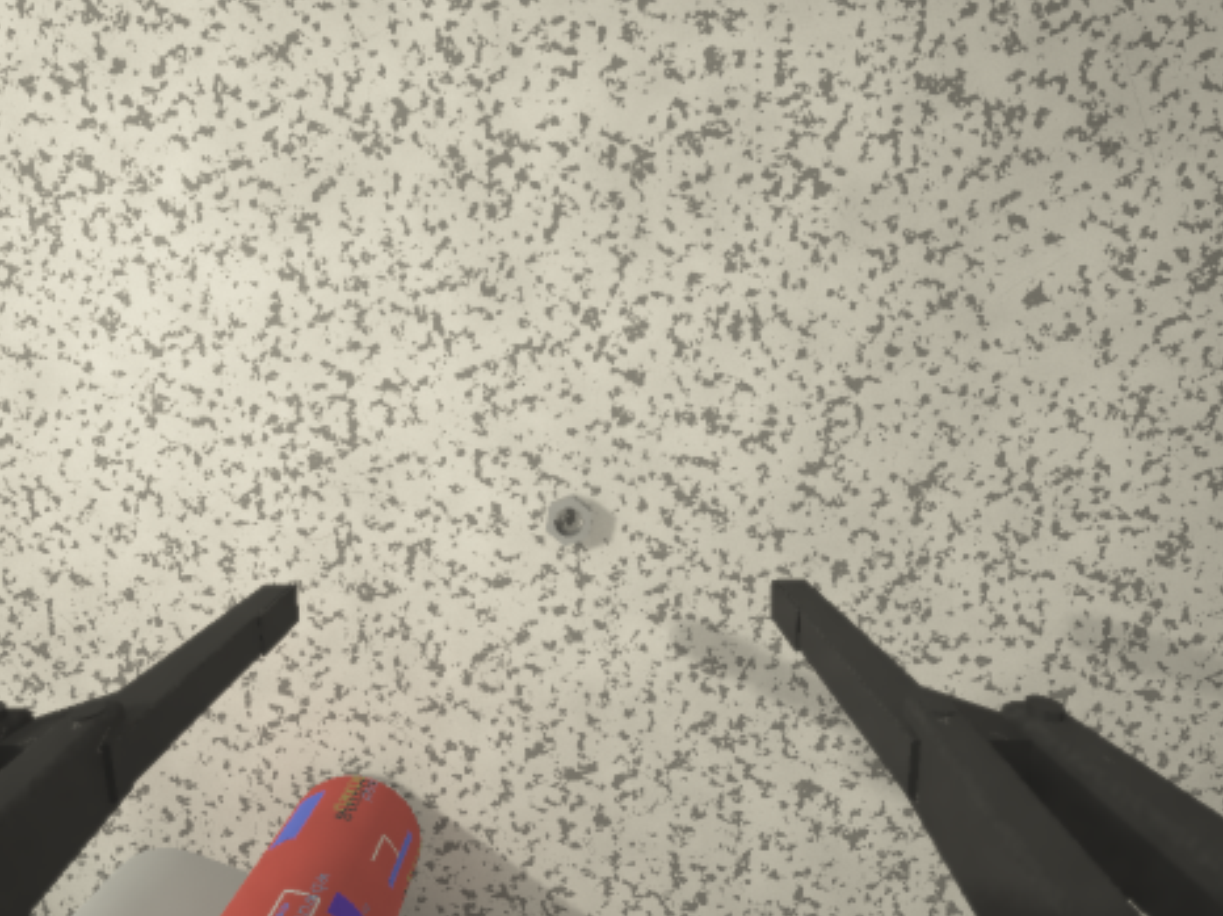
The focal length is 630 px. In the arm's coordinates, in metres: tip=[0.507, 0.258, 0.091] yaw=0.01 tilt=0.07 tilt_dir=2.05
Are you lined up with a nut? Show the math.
Nut: at (568, 534)
Spot straight below the gripper: (555, 514)
Error right in the picture ≈ 0.005 m
Error up in the picture ≈ -0.006 m
Picture right, in the arm's axes = (cos(yaw), sin(yaw)) = (cos(0.01), sin(0.01)) = (1.000, 0.010)
Picture up, in the arm's axes = (-sin(yaw), cos(yaw)) = (-0.010, 1.000)
Move = error right × picture right + error up × picture up = 0.005 × (1.000, 0.010) + (-0.006) × (-0.010, 1.000) = (0.005, -0.006) m
Target = tip + move = (0.507, 0.258) + (0.005, -0.006) = (0.512, 0.252) m
Length of the move = √(0.005² + (-0.006)²) = 0.008 m
Lined up (within 0.02 m)? 0.008 < 0.02, so yes
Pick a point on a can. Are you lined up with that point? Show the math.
Can: at (310, 906)
Spot straight below the gripper: (555, 514)
Error right in the picture ≈ -0.072 m
Error up in the picture ≈ -0.105 m
Picture right, in the arm's axes = (cos(yaw), sin(yaw)) = (cos(0.01), sin(0.01)) = (1.000, 0.010)
Picture up, in the arm's axes = (-sin(yaw), cos(yaw)) = (-0.010, 1.000)
Move = error right × picture right + error up × picture up = -0.072 × (1.000, 0.010) + (-0.105) × (-0.010, 1.000) = (-0.071, -0.106) m
Target = tip + move = (0.507, 0.258) + (-0.071, -0.106) = (0.436, 0.152) m
Length of the move = √((-0.071)² + (-0.106)²) = 0.128 m
Lined up (within 0.02 m)? 0.128 ≥ 0.02, so no
